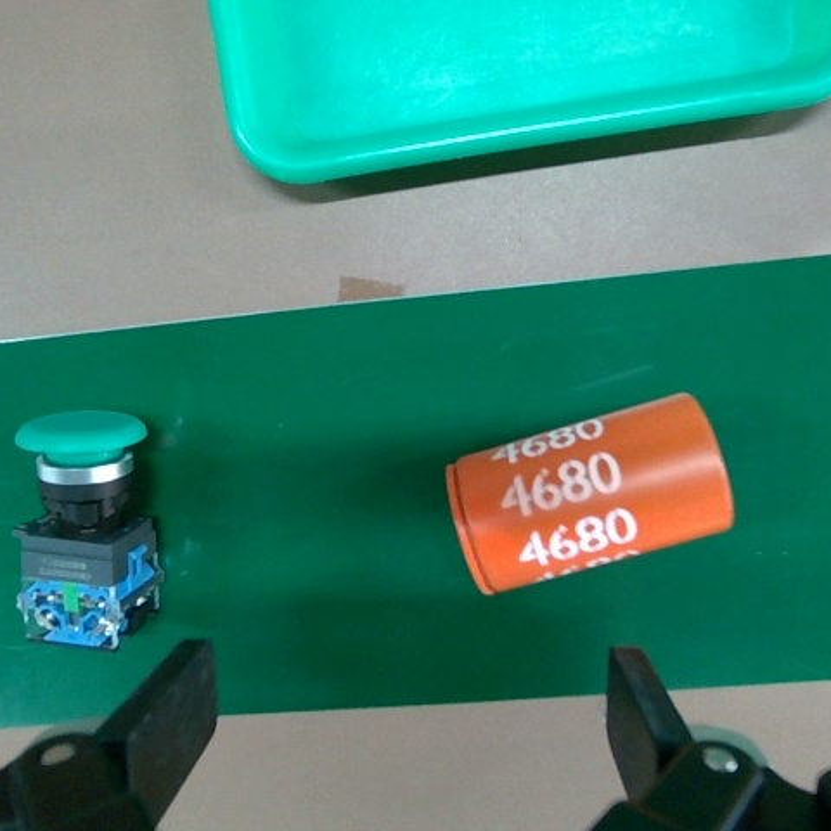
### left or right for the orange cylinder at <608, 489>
right

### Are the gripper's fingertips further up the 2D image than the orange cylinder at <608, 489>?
no

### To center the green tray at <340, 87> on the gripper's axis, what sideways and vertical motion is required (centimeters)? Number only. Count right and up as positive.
-4.0, 18.7

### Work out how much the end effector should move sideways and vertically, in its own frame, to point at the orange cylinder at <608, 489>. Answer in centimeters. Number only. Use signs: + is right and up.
5.3, 3.7

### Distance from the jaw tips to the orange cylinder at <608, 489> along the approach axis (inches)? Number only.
1.2

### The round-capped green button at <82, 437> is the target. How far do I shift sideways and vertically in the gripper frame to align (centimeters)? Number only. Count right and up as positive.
-11.4, 4.7

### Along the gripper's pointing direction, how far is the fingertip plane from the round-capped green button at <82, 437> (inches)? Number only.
2.5

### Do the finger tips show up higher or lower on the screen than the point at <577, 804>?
higher

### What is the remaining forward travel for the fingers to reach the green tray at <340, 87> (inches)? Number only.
5.7

